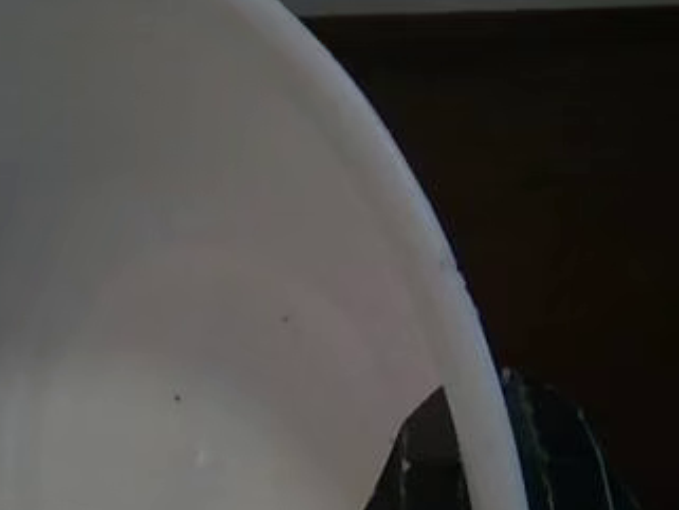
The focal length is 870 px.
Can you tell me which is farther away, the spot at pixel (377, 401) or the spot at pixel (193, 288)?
spot at pixel (193, 288)
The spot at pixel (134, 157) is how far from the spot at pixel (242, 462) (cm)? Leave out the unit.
4.7
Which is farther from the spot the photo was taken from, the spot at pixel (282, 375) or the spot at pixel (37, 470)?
spot at pixel (37, 470)
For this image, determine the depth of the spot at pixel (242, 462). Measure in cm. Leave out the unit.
12.9
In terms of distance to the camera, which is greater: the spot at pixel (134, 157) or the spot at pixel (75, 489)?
spot at pixel (75, 489)
